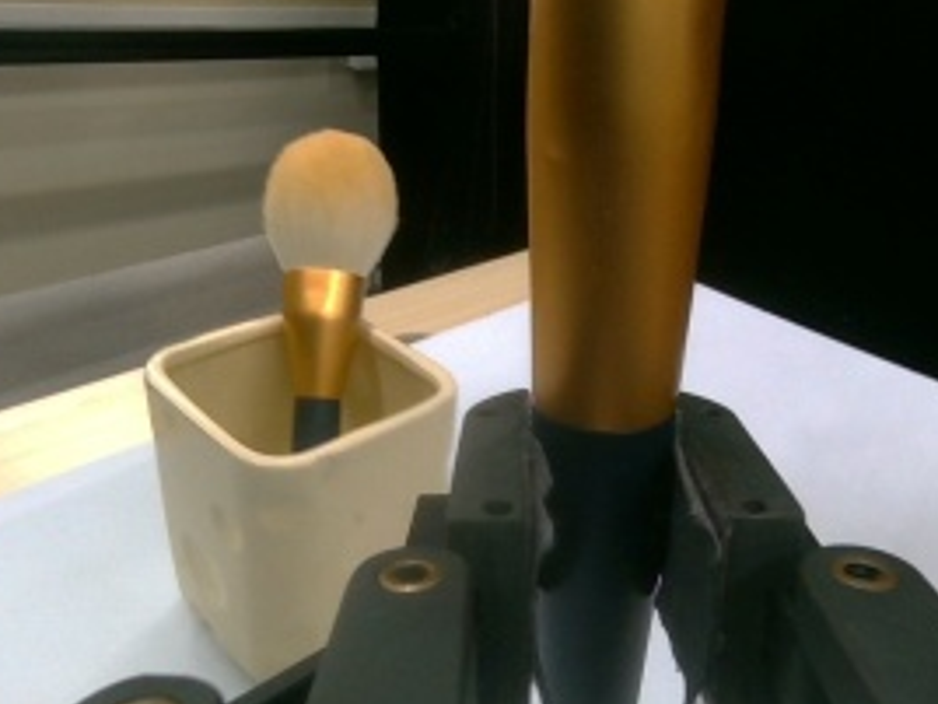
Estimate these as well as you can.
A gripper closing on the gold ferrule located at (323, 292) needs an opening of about 1.0 in.
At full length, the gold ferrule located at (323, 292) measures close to 1.7 in.
